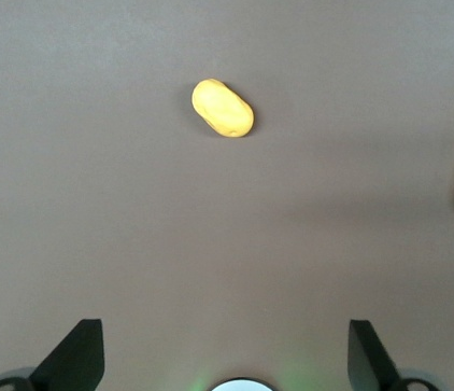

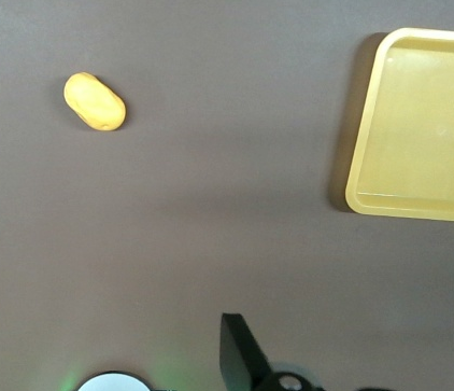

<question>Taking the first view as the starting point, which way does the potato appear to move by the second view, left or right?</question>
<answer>left</answer>
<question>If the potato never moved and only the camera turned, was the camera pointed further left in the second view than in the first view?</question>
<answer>no</answer>
